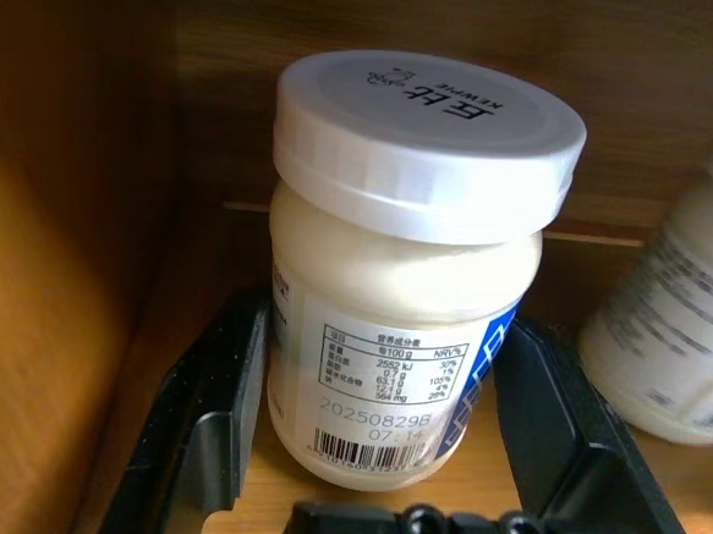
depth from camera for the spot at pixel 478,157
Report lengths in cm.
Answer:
6.2cm.
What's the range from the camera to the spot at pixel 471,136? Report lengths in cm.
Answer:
The depth is 6.7cm.
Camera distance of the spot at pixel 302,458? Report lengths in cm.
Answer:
The camera is 10.7cm from the spot at pixel 302,458.
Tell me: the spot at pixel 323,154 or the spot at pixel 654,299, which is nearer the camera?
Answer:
That's the spot at pixel 323,154.
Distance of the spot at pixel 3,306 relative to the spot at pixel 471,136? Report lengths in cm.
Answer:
Roughly 7.5cm.
